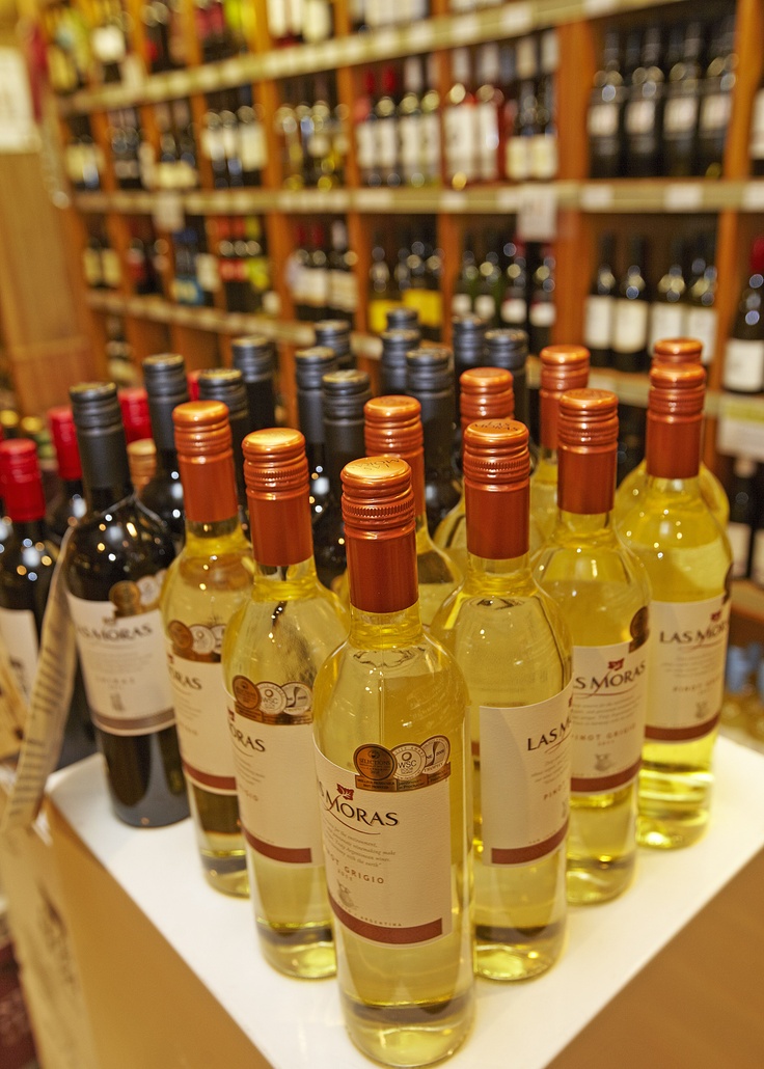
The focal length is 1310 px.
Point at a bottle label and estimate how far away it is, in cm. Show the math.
Location: (390, 841)
Endpoints: (381, 746), (392, 942)
Apparent size = √((392 - 381)² + (942 - 746)²) = 196 px
Real size ≈ 10.3 cm
Depth = focal length · real size / apparent size = 1310 · 10.3 / 196 = 68.8 cm
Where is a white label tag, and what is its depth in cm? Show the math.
Location: (523, 779)
Endpoints: (515, 862), (537, 703)
Apparent size = √((537 - 515)² + (862 - 703)²) = 161 px
Real size ≈ 9.0 cm
Depth = focal length · real size / apparent size = 1310 · 9.0 / 161 = 73.2 cm
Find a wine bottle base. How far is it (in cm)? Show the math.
Location: (516, 951)
Endpoints: (474, 957), (563, 941)
Apparent size = √((563 - 474)² + (957 - 941)²) = 90 px
Real size ≈ 5.4 cm
Depth = focal length · real size / apparent size = 1310 · 5.4 / 90 = 78.6 cm
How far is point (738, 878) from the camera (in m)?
0.869
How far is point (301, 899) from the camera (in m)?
0.793
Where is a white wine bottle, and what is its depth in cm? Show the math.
Location: (510, 711)
Endpoints: (497, 420), (526, 976)
Apparent size = √((526 - 497)² + (976 - 420)²) = 557 px
Real size ≈ 30.7 cm
Depth = focal length · real size / apparent size = 1310 · 30.7 / 557 = 72.2 cm
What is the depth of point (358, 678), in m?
0.678
